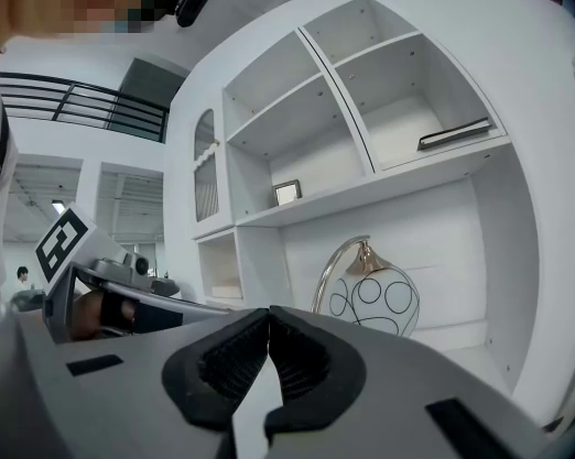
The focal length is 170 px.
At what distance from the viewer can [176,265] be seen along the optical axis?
141.3 cm

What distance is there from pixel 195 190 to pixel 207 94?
1.272 m

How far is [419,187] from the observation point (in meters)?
0.399

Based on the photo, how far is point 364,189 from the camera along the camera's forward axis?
1.130 feet

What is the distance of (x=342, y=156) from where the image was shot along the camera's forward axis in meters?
0.558

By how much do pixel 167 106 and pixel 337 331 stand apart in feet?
11.623

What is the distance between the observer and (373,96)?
41.4 cm

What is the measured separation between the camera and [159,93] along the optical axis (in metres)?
2.052

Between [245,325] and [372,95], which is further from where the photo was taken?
[372,95]

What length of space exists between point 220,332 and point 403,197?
0.567 meters

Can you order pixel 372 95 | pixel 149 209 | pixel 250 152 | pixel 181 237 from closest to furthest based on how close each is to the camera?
pixel 372 95 → pixel 250 152 → pixel 181 237 → pixel 149 209

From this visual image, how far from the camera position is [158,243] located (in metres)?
3.396

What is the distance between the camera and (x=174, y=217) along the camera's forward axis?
4.709ft

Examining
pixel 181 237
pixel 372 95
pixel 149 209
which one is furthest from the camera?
pixel 149 209

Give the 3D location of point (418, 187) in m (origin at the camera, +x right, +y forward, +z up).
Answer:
(0.365, 0.396, 0.113)

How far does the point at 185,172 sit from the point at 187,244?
671mm

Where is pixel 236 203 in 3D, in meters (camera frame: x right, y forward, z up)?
(-0.169, 0.528, 0.088)

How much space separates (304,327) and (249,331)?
1.20 inches

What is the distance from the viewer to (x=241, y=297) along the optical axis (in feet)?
1.750

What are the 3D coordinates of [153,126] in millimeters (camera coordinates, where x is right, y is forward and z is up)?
(-2034, 1831, 1603)

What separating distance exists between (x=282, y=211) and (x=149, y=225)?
13.476 ft

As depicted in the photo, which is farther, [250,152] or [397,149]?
[250,152]

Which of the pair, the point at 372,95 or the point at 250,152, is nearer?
the point at 372,95
